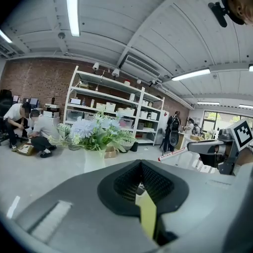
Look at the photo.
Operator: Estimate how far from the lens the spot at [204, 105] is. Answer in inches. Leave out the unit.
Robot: 126.8
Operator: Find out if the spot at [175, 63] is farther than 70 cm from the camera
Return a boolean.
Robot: True
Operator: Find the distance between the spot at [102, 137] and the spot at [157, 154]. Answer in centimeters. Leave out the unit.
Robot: 226.4
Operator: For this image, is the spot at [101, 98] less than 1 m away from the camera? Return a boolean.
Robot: False
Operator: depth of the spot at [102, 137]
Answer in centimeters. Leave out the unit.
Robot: 20.0
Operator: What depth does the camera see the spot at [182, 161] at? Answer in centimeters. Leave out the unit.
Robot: 165.7
